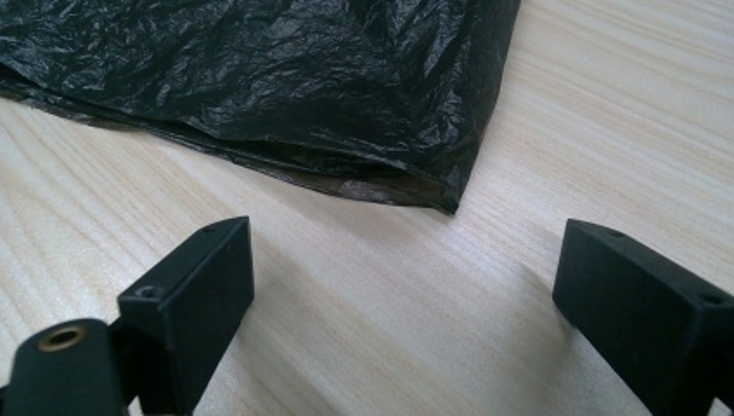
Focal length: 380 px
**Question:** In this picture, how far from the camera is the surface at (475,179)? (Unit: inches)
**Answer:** approx. 5.3 in

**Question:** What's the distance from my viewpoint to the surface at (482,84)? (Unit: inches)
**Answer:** approx. 5.5 in

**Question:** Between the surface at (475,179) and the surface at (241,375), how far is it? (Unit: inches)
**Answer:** approx. 3.9 in

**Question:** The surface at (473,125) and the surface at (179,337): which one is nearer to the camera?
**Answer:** the surface at (179,337)

